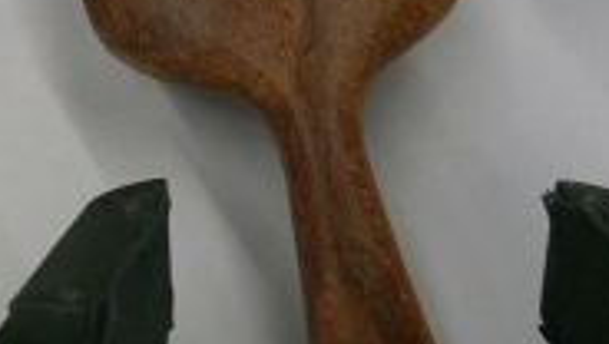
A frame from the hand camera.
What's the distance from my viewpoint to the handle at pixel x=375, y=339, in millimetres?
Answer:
The handle at pixel x=375, y=339 sits about 128 mm away.
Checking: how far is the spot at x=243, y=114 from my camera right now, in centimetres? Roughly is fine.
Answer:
The camera is 17 cm from the spot at x=243, y=114.
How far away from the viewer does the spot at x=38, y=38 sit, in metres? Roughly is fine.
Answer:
Its depth is about 0.18 m.
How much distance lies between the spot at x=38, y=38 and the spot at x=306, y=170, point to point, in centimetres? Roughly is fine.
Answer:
They're about 8 cm apart.
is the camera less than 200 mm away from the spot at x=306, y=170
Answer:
yes
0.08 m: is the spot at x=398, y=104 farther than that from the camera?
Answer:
yes
